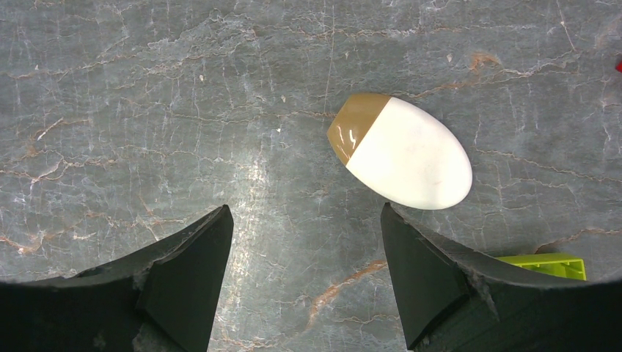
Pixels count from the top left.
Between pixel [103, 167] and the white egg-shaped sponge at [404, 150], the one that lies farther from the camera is pixel [103, 167].
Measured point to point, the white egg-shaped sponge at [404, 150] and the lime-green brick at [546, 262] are 107 mm apart.
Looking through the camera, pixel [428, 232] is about 107 mm away.
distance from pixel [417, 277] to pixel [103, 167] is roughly 280 mm
